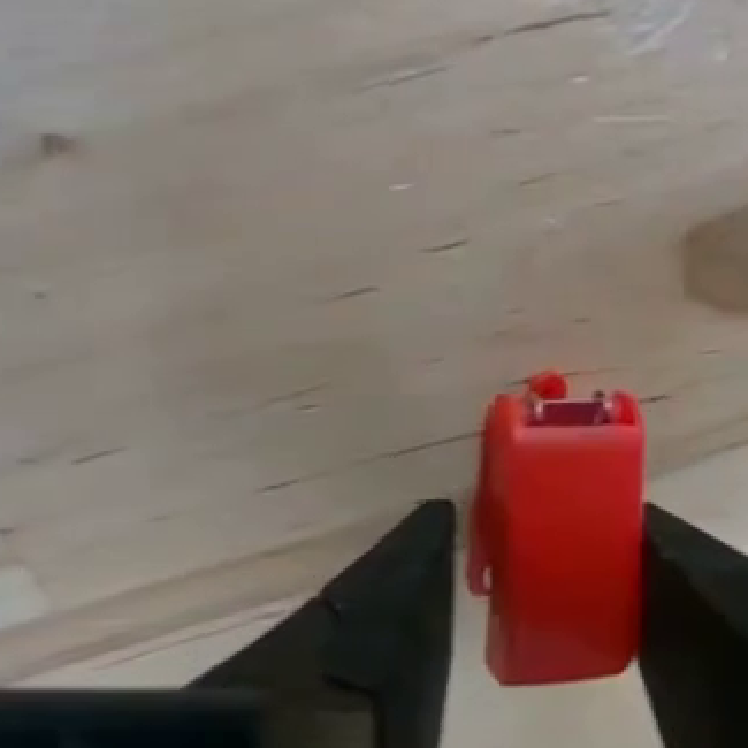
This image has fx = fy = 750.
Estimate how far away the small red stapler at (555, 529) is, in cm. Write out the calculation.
Physical span ≈ 3.9 cm
Opposite edges: (552, 683), (559, 372)
Span in the image = √((559 − 552)² + (683 − 372)²) = 311 px
Depth = focal length × physical span ÷ span in the image = 750 × 3.9 ÷ 311 = 9.4 cm
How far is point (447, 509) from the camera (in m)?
0.098
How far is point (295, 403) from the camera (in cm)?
9.1
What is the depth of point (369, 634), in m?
0.065
